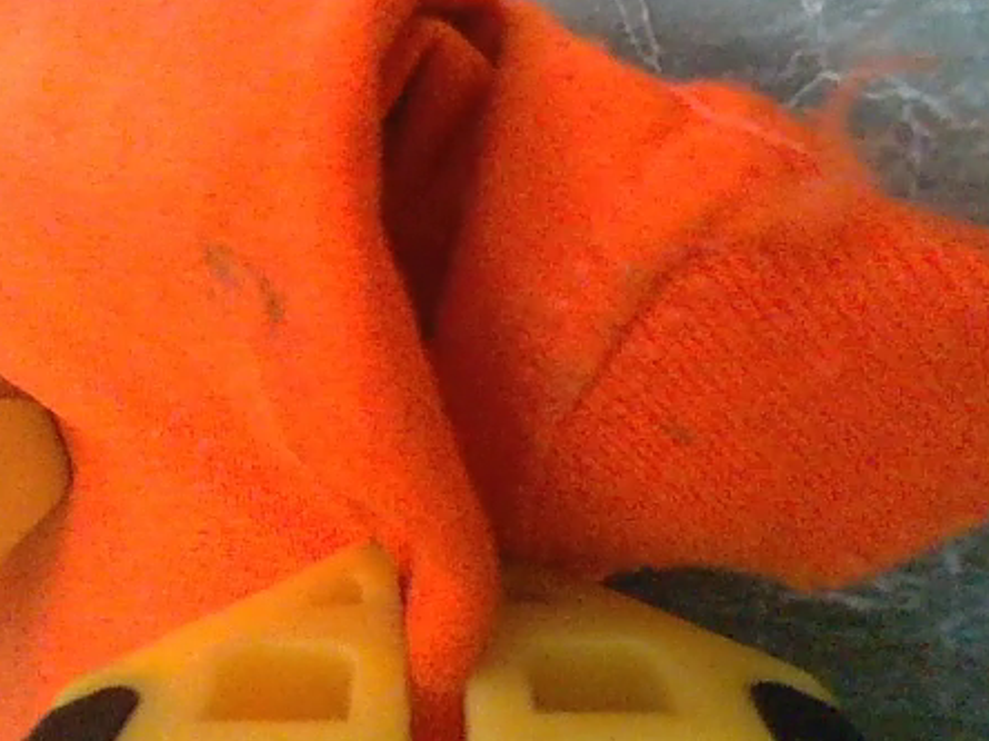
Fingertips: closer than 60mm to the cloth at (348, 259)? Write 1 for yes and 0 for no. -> 1
